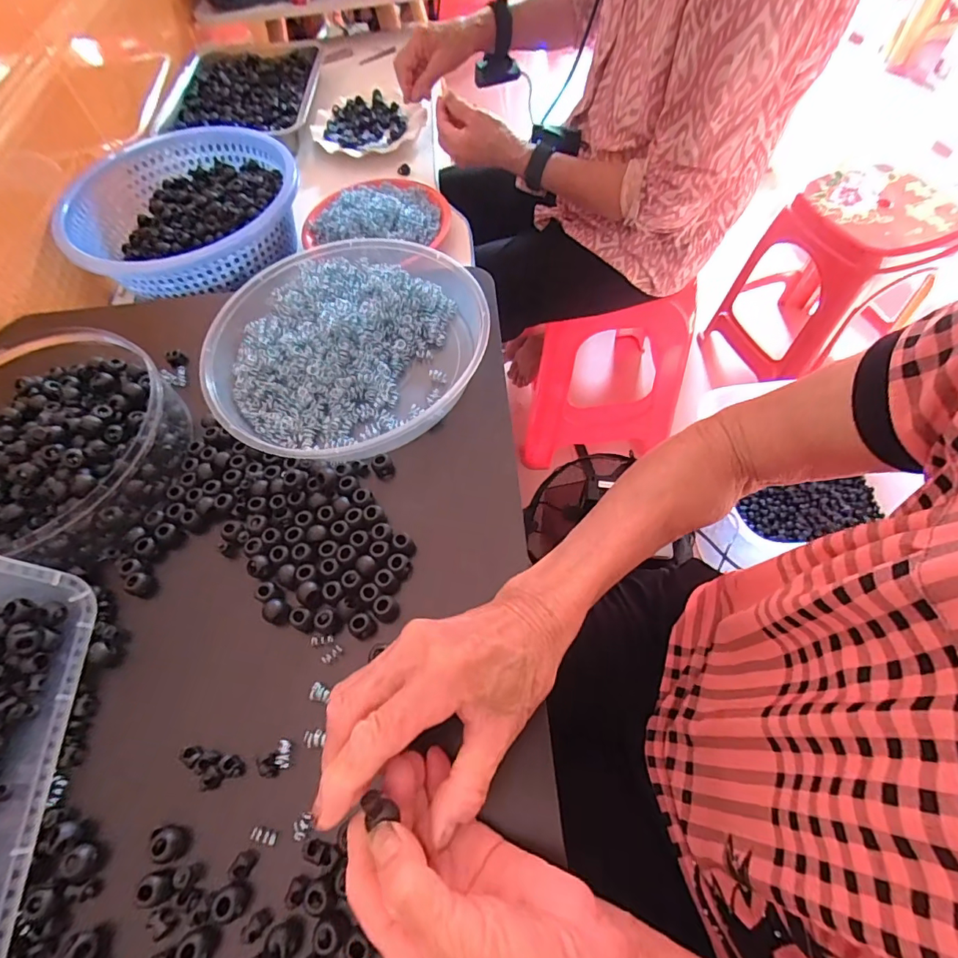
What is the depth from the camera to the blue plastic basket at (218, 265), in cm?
61.3
